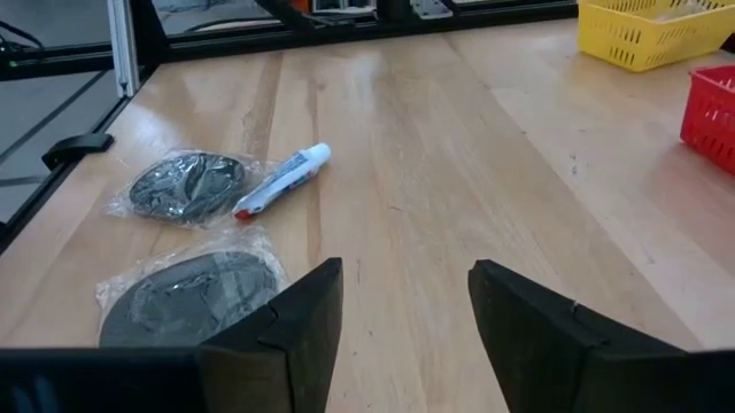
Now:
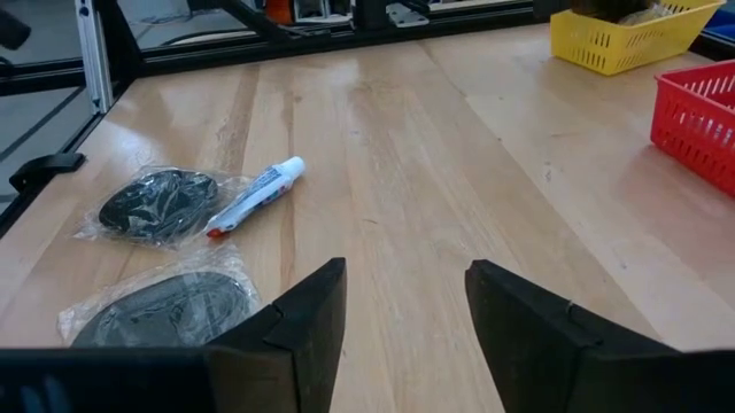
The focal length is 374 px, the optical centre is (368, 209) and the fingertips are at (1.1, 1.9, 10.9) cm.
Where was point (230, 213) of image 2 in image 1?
[257, 196]
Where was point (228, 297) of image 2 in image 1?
[257, 276]
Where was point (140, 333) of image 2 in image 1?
[173, 306]
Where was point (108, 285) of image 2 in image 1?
[141, 259]
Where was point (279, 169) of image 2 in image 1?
[306, 154]
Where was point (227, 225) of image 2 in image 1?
[255, 207]
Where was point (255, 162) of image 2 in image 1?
[280, 147]
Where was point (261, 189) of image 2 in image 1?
[288, 174]
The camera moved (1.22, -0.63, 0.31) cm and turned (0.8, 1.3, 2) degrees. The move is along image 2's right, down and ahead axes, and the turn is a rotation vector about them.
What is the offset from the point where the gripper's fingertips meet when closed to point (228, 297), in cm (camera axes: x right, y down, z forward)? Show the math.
Match in image 1: (257, 276)
Lens distortion: small
With the camera's turn undone = (257, 276) rotated by (-0.8, -1.3, -2) degrees = (250, 286)
Parallax in x = 250 − 228 = 22 px
Pixels from centre = 250 − 368 = -118 px
Depth = (focal length × move right − pixels from centre × move ahead) / parallax = (374 × 1.22 − (-118) × 0.31) / 22 = (456.28 − (-36.58)) / 22 = 492.86 / 22 = 22.4 cm
Right of the camera = (x − centre x) × depth / focal length = (228 − 368) × 22.4 / 374 = -8.4 cm
Down from the camera = (y − centre y) × depth / focal length = (297 − 209) × 22.4 / 374 = 5.3 cm
Offset = (right, down, depth) − fingertips = (-8.4, 5.3, 22.4) − (1.1, 1.9, 10.9) = (-9.5, 3.4, 11.5) cm
Would closing now pinch that exact spot? no
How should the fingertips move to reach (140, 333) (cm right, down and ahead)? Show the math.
Match in image 1: (173, 306)
Lens distortion: small
With the camera's turn undone = (173, 306) rotated by (-0.8, -1.3, -2) degrees = (165, 320)
Parallax in x = 165 − 140 = 25 px
Pixels from centre = 165 − 368 = -203 px
Depth = (focal length × move right − pixels from centre × move ahead) / parallax = (374 × 1.22 − (-203) × 0.31) / 25 = (456.28 − (-62.93)) / 25 = 519.21 / 25 = 20.8 cm
Right of the camera ≈ -12.8 cm
Down from the camera ≈ 7.0 cm
Offset = (right, down, depth) − fingertips = (-12.8, 7.0, 20.8) − (1.1, 1.9, 10.9) = (-13.9, 5.1, 9.9) cm
Would closing now pinch that exact spot? no
